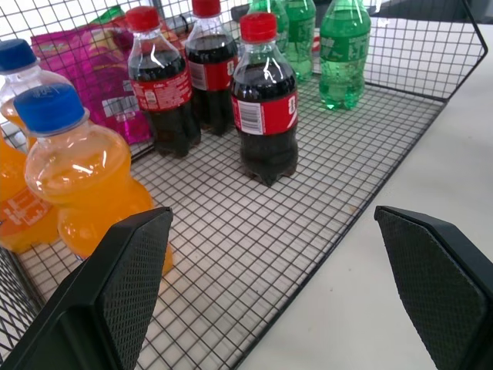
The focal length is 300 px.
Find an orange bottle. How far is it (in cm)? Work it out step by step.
Position in the image: (78, 165)
Edge pixels: (31, 189), (118, 134)
Span in pixels = sqrt((118 - 31)^2 + (189 - 134)^2) = 103 px
Physical span: about 5.6 cm
Depth = focal length * physical span / span in pixels = 300 * 5.6 / 103 = 16.3 cm
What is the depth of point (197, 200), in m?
0.32
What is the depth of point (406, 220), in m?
0.09
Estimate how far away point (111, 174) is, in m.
0.17
